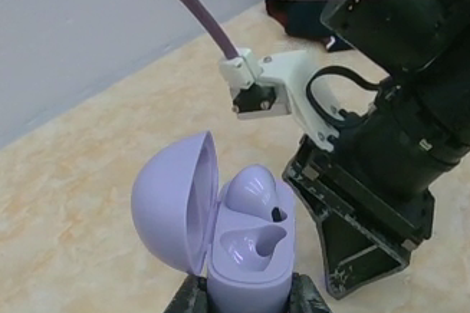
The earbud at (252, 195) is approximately 1.3 centimetres in width.
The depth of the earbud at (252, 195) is 14.1 centimetres.
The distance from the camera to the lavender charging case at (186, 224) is 12.0 centimetres.
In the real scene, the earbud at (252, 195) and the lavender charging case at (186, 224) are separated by 2.7 centimetres, point to point.
